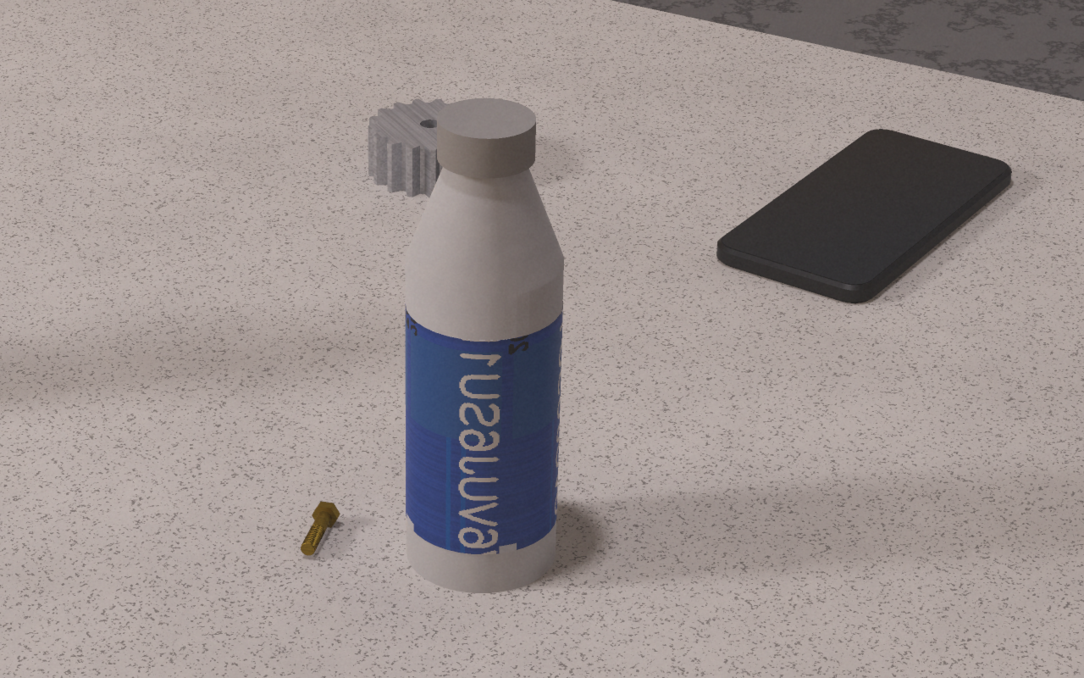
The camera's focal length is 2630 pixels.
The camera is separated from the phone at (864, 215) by 107.7cm.
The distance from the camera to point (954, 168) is 111.9cm.
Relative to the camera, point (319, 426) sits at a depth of 93.6cm.
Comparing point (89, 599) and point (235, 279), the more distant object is point (235, 279).
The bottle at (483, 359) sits 80.5cm from the camera.
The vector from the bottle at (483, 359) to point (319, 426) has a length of 14.7cm.
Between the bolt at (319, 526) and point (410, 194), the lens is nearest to the bolt at (319, 526).
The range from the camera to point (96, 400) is 94.9cm.
